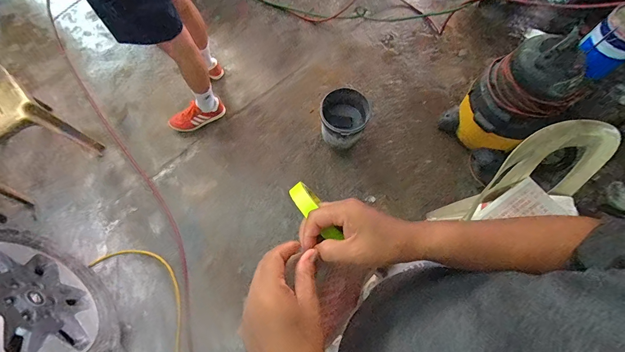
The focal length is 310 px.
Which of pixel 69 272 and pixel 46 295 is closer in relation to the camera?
pixel 46 295

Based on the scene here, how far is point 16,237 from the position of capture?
3.886 feet

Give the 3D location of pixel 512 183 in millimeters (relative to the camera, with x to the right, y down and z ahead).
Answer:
(667, 25, 1047)

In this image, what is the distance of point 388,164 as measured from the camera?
160.3 cm

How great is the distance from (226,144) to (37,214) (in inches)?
37.50

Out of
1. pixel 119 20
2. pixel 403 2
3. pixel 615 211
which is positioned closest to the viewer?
pixel 119 20

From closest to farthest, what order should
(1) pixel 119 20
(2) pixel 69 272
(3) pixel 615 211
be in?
(1) pixel 119 20, (2) pixel 69 272, (3) pixel 615 211

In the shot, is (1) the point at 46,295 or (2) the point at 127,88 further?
(2) the point at 127,88

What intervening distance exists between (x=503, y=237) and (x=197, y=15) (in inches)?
57.30

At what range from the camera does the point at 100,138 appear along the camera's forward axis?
1658 millimetres

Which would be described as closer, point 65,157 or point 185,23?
point 185,23

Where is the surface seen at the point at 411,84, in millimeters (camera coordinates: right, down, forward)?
(595, -549, 1881)

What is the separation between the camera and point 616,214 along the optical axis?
1.522m

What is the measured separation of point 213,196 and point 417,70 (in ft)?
4.425

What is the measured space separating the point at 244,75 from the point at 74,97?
0.942 meters

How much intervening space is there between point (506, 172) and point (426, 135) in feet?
2.239

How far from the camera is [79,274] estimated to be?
134.2 centimetres

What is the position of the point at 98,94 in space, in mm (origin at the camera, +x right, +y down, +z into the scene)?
(-1197, -453, 1752)

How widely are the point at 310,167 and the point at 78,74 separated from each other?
1452 millimetres

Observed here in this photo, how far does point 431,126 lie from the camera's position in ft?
5.480

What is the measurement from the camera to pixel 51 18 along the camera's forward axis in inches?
78.97

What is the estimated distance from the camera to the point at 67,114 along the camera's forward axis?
172.3 cm

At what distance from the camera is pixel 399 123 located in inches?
66.48
